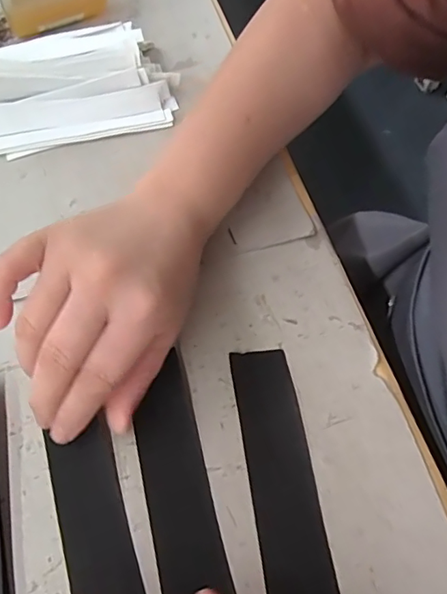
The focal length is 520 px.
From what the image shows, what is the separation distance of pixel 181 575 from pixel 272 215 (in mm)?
224

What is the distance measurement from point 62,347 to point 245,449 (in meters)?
0.108

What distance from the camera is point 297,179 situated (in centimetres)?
36.6

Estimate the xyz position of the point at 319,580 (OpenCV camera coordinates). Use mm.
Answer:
(42, 125, 246)

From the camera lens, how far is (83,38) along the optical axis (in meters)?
0.401

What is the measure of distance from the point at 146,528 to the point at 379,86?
43.4cm

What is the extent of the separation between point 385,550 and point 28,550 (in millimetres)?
166

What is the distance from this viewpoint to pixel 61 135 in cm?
39.3

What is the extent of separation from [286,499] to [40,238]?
176 millimetres

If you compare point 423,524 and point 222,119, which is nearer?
point 423,524

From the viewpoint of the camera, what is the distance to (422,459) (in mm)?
272

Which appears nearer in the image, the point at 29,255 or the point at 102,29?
the point at 29,255

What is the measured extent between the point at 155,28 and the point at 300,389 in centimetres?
36.7

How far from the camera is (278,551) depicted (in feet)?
0.821

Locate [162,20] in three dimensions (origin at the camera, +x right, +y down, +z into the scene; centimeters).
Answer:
(-5.8, -26.6, 47.0)

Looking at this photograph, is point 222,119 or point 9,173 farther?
point 9,173

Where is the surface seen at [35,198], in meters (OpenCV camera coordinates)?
(-0.139, -0.073, 0.368)

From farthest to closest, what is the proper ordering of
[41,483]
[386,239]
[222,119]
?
[386,239] → [222,119] → [41,483]

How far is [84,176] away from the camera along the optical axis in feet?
1.232

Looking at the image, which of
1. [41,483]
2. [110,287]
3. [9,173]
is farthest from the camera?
[9,173]

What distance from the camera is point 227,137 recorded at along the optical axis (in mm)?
308

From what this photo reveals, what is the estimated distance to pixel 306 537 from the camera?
0.253 m

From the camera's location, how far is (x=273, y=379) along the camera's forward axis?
0.293 meters
